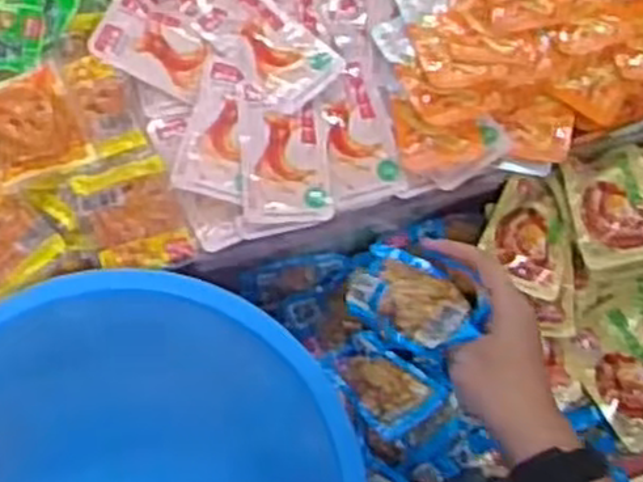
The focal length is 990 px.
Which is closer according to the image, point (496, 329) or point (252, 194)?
point (496, 329)

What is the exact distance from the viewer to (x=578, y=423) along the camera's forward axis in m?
0.840

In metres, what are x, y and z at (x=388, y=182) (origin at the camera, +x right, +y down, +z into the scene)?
(0.054, -0.048, 0.821)

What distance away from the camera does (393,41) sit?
0.847 meters

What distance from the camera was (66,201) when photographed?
772 mm

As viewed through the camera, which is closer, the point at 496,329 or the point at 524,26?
the point at 496,329

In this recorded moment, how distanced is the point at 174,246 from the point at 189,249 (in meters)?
0.012

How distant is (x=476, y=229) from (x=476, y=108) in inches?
4.11

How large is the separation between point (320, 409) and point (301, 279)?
0.183 meters

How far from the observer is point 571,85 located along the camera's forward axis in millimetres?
832

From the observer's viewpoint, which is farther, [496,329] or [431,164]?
[431,164]

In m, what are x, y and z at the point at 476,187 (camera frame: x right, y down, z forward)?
(0.132, -0.045, 0.861)

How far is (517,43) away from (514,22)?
0.065 feet

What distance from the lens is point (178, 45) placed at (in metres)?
0.839

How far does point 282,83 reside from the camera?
0.826 metres

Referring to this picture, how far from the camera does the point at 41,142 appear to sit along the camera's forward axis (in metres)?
0.774

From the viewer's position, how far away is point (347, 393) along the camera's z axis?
2.690 feet

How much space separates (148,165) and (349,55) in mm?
198

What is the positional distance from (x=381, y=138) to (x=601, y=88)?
0.186 meters

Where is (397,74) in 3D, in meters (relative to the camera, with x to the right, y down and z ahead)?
(0.063, -0.139, 0.836)

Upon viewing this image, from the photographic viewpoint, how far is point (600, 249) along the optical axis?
2.707 feet
